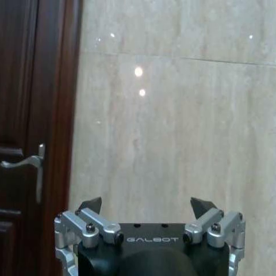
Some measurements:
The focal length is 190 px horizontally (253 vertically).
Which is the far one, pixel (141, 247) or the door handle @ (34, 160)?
The door handle @ (34, 160)
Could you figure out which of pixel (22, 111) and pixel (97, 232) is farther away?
Pixel (22, 111)
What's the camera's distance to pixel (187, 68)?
Around 0.433 meters
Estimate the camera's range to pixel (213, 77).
Around 0.428 meters
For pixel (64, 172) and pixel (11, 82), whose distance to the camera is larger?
Pixel (11, 82)
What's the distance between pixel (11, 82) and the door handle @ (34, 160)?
Around 0.207 meters
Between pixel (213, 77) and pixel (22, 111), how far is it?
Around 0.526 meters
